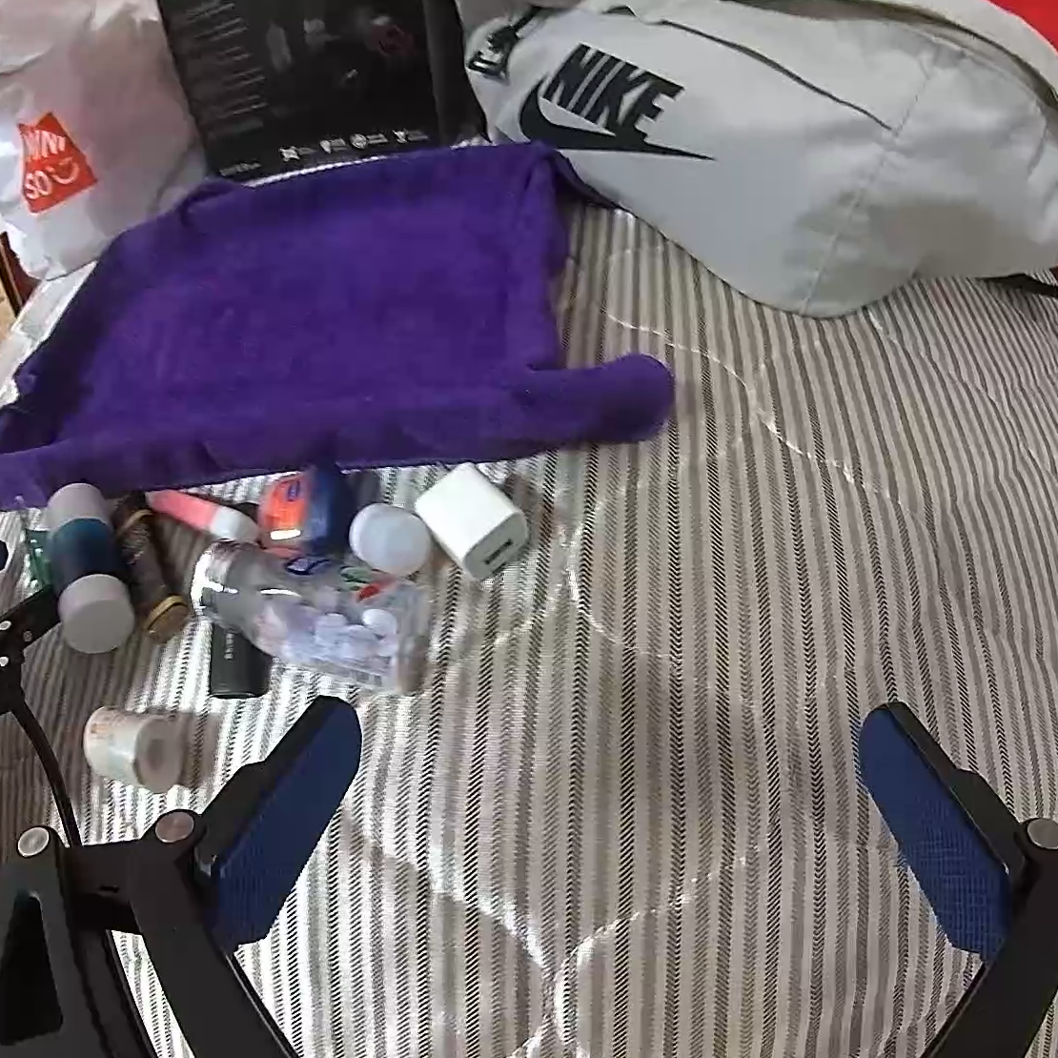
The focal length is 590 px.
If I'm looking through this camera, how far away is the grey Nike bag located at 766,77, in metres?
Around 0.19 metres.

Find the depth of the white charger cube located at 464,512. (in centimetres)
19 centimetres, roughly.

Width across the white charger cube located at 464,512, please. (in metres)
It measures about 0.04 metres.

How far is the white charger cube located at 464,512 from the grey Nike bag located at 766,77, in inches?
Around 9 inches.

